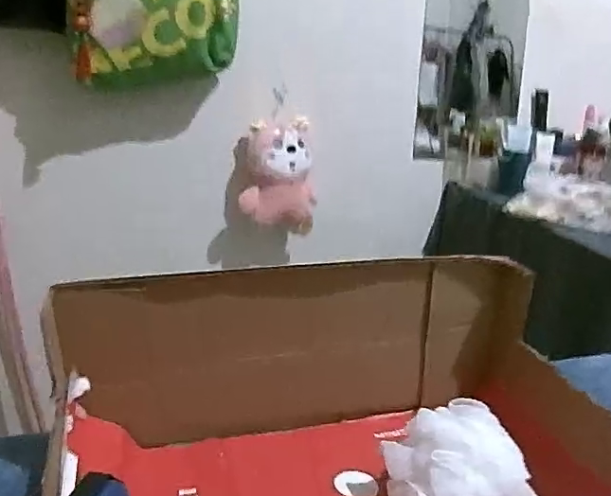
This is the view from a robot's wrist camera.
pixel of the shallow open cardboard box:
<278, 354>
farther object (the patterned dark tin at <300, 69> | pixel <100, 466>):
Not in this picture
